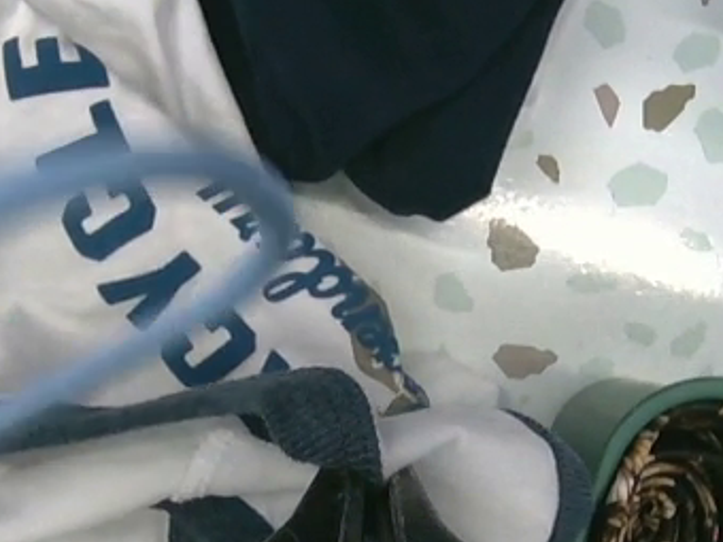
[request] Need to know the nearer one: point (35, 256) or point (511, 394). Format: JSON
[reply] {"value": "point (35, 256)"}
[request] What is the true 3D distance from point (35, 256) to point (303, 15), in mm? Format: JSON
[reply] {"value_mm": 97}
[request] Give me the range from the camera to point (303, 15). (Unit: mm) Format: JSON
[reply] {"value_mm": 226}
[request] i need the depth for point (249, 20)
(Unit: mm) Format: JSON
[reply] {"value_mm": 234}
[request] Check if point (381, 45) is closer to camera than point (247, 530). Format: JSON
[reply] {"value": false}
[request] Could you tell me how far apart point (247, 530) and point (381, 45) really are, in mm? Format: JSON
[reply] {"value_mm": 127}
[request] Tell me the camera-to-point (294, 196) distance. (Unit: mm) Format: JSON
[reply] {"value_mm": 278}
